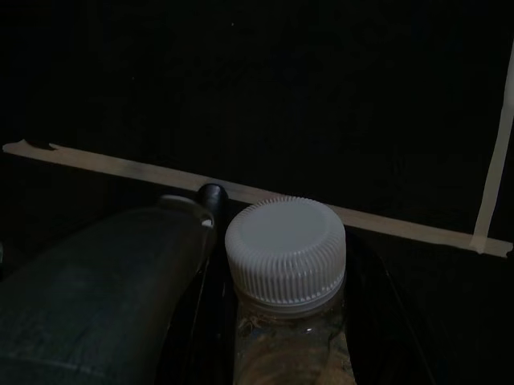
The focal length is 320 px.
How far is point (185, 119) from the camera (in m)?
0.605
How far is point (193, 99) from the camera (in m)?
0.605
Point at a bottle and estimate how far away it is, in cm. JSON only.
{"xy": [286, 273], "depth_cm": 6.7}
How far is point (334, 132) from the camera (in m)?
0.621
